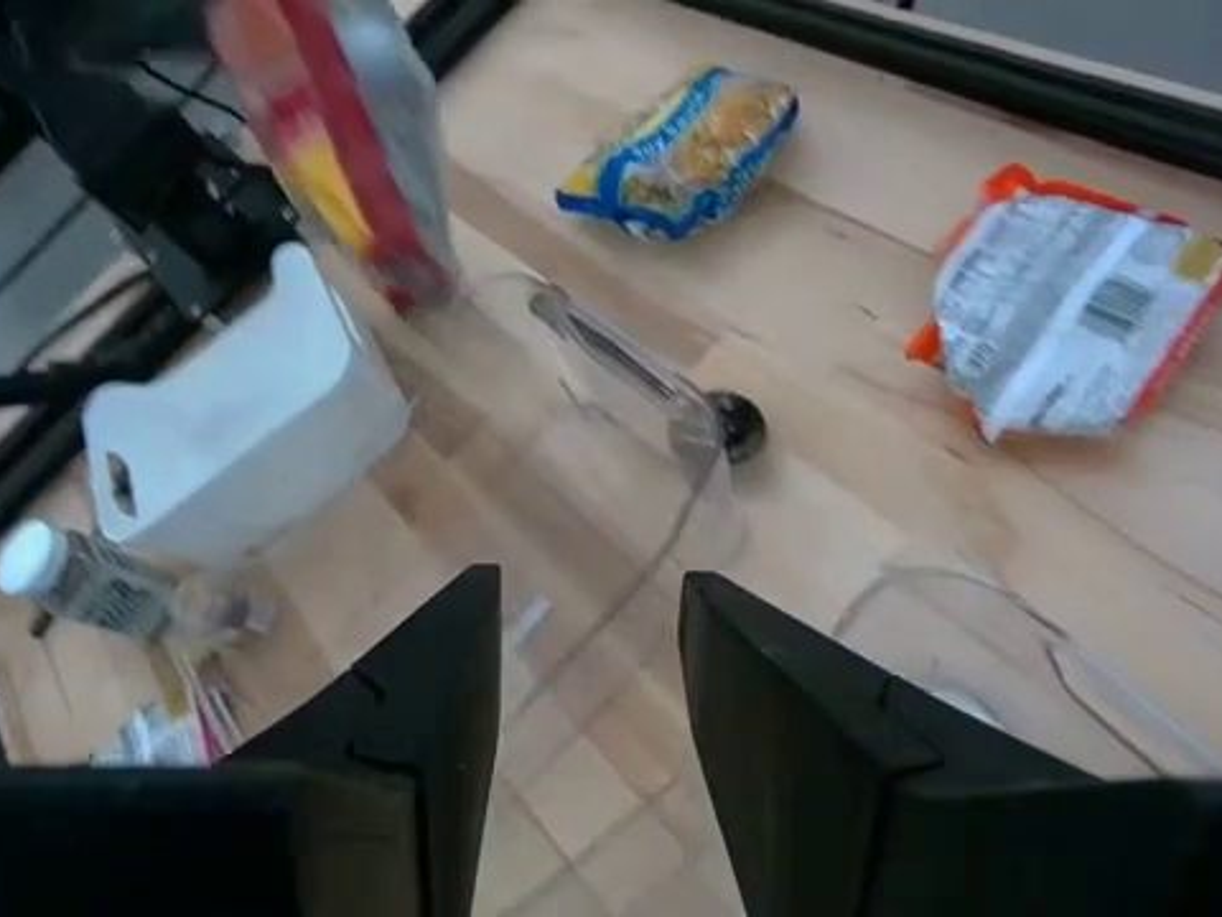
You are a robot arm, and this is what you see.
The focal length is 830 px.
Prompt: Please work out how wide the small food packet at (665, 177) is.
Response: around 12.0 cm

